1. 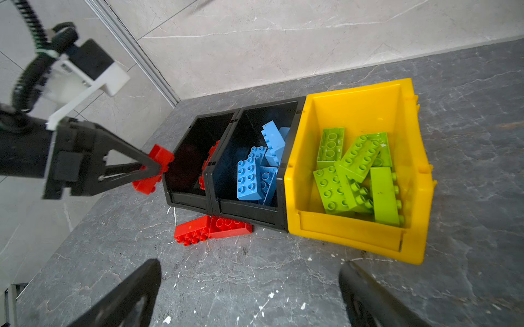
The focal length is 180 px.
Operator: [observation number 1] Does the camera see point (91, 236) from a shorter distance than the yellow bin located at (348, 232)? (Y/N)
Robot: N
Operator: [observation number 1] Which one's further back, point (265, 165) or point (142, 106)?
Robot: Point (142, 106), I'd say.
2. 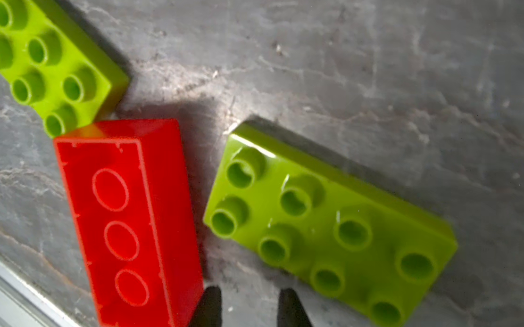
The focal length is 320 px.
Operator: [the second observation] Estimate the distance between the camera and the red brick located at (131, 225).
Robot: The red brick located at (131, 225) sits about 9.5 cm away.
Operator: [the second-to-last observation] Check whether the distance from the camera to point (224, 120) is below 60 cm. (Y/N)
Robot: Y
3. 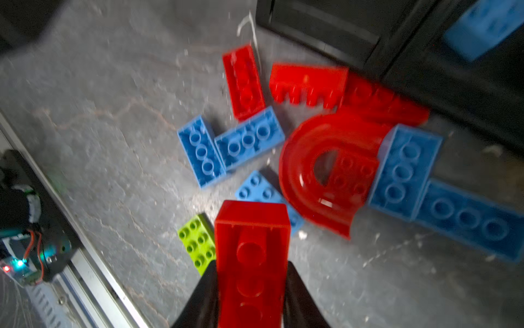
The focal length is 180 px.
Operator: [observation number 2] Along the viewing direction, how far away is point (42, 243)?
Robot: It's roughly 14.8 cm from the lens.
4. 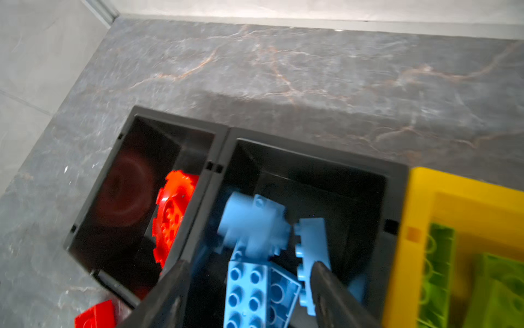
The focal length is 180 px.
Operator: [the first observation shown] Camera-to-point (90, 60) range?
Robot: About 18.3 cm.
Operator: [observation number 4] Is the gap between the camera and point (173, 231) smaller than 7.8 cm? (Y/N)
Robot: N
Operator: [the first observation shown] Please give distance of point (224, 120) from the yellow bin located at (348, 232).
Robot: They're about 27.8 cm apart.
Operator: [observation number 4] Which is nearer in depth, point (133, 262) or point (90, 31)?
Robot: Point (133, 262) is in front.
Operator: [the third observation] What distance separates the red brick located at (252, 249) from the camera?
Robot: 7.3 cm.
